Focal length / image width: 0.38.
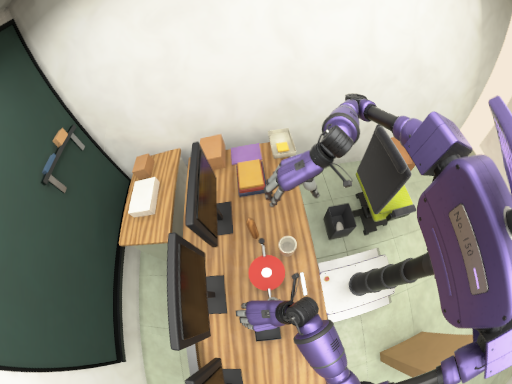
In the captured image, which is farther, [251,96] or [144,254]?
[144,254]

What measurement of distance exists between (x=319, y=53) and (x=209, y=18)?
0.789 meters

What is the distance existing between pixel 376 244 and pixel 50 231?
290.8 cm

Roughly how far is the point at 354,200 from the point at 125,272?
2639 mm

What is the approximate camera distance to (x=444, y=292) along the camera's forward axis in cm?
36.7

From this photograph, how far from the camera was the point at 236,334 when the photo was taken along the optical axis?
3.010 ft

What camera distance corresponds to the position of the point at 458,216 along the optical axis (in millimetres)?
336

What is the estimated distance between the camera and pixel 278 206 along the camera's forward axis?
130.1 cm

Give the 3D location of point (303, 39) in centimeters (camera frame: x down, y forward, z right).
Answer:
(-103.0, 102.3, 32.1)

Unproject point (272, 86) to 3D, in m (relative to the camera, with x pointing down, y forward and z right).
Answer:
(-0.806, 1.352, 0.126)

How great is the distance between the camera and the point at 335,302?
4.307 feet

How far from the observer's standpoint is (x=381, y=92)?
1.396 metres

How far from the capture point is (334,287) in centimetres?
137.7

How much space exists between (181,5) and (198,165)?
3.309 feet

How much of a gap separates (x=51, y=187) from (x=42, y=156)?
0.250 meters

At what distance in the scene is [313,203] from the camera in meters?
2.080

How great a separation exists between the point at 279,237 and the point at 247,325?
23.25 inches

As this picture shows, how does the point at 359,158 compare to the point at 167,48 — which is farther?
the point at 359,158

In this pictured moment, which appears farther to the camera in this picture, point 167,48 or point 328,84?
point 328,84

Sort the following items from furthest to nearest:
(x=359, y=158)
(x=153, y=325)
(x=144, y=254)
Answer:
(x=359, y=158)
(x=144, y=254)
(x=153, y=325)

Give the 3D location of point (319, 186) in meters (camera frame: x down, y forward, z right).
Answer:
(-0.063, 2.175, 0.728)

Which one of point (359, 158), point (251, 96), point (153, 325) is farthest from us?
point (359, 158)

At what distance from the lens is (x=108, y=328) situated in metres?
1.106
